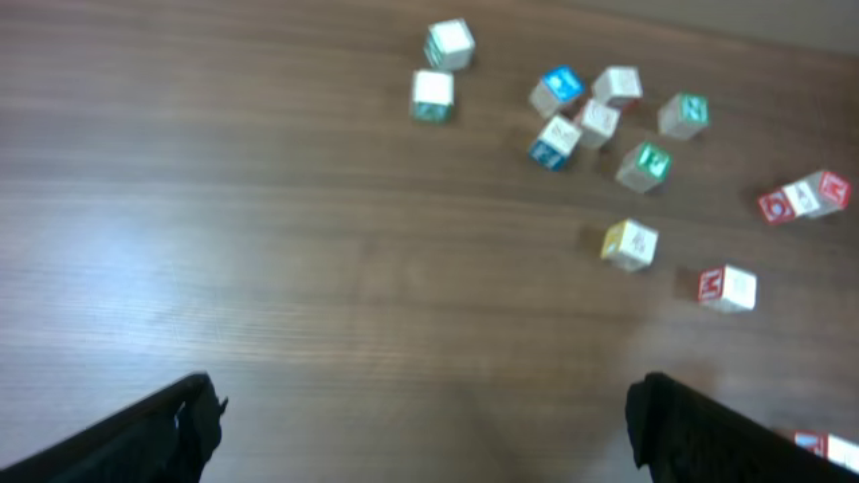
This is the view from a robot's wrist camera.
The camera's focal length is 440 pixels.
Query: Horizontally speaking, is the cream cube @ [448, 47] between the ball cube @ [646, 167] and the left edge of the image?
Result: yes
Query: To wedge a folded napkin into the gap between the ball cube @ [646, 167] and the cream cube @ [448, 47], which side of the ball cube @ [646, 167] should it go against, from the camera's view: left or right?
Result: left
